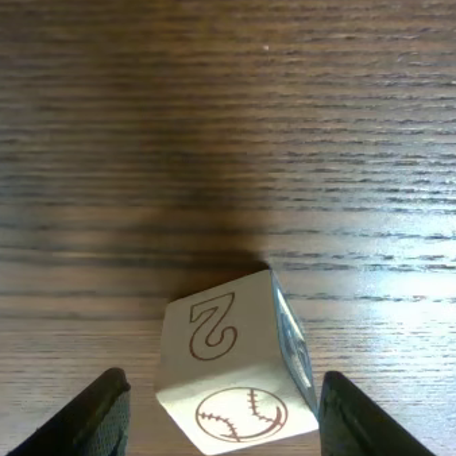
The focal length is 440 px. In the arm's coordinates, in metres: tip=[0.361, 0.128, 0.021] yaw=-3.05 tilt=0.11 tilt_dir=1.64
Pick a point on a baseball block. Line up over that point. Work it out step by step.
Baseball block: at (232, 375)
Going straight down, the gripper lands at: (220, 392)
Error right in the image ~ 0.003 m
Error up in the image ~ 0.007 m
Image right, in the arm's axes = (cos(yaw), sin(yaw)) = (cos(-3.05), sin(-3.05)) = (-0.996, -0.091)
Image up, in the arm's axes = (-sin(yaw), cos(yaw)) = (0.091, -0.996)
Move = error right * image right + error up * image up = 0.003 * (-0.996, -0.091) + 0.007 * (0.091, -0.996) = (-0.002, -0.007) m
New position = tip + move = (0.361, 0.128) + (-0.002, -0.007) = (0.359, 0.121) m
Distance to move = sqrt((-0.002)**2 + (-0.007)**2) = 0.007 m
Lined up before the move (within 0.02 m)? 0.007 < 0.02, so yes
